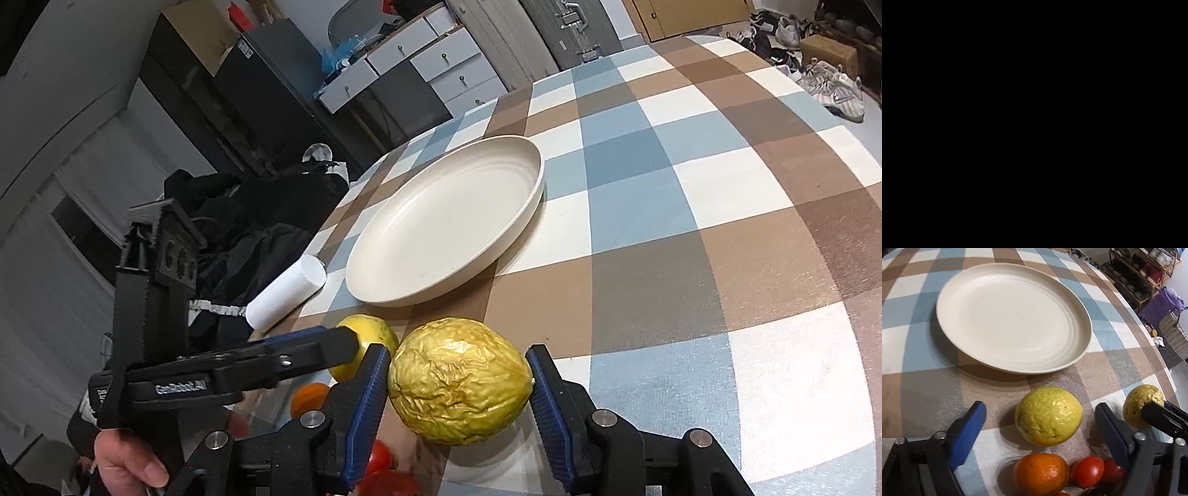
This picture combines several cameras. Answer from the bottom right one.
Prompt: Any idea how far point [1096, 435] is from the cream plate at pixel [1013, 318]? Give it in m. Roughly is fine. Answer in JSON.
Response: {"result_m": 0.20}

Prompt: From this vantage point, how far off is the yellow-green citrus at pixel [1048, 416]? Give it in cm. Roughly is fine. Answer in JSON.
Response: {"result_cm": 12}

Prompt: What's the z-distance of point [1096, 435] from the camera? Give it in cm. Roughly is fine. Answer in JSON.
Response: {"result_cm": 18}

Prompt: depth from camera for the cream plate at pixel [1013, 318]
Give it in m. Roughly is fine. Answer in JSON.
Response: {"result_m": 0.22}

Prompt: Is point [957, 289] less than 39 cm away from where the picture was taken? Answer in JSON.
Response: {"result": true}

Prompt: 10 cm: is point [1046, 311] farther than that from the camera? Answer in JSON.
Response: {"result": true}

